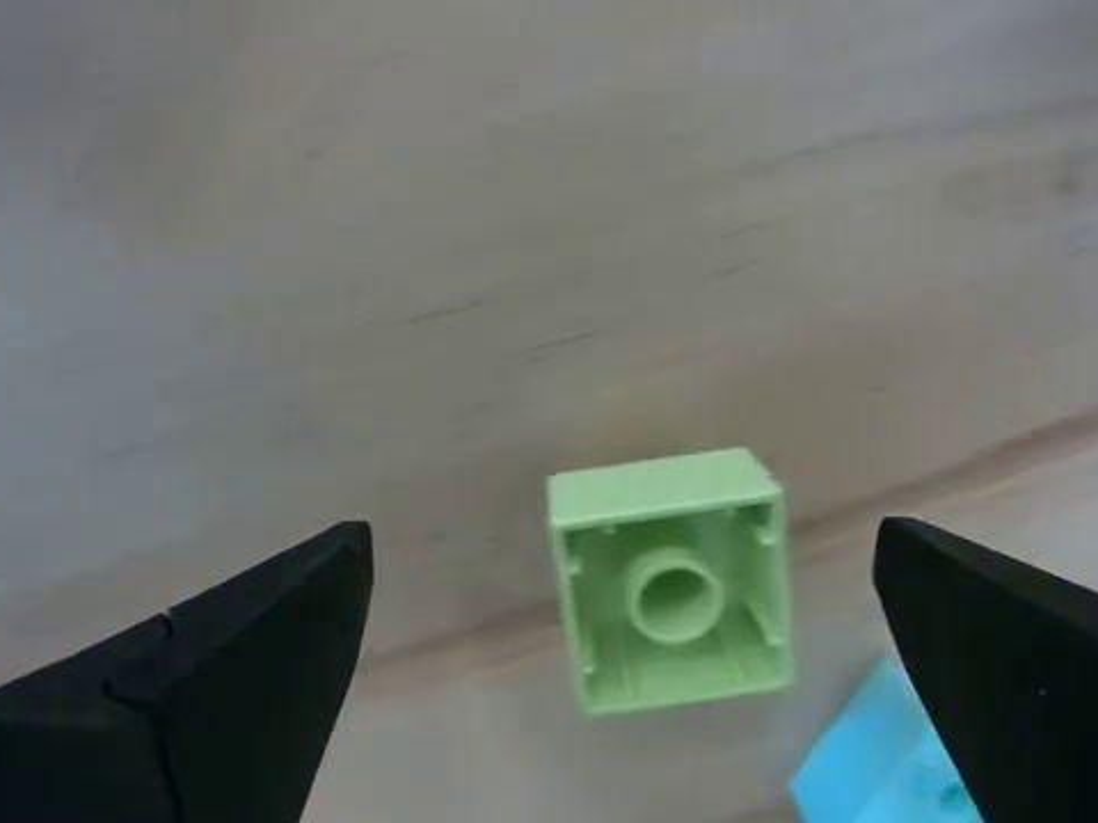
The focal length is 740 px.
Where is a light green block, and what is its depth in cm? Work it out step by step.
Location: (664, 524)
Edges: (658, 461), (692, 701)
Apparent span = √((692 - 658)² + (701 - 461)²) = 242 px
Actual span ≈ 3.5 cm
Distance from the camera = focal length · actual span / apparent span = 740 · 3.5 / 242 = 10.7 cm
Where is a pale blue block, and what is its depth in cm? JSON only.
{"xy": [879, 773], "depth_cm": 12.0}
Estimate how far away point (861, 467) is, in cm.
12.4
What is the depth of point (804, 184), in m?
0.111
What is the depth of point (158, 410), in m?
0.117
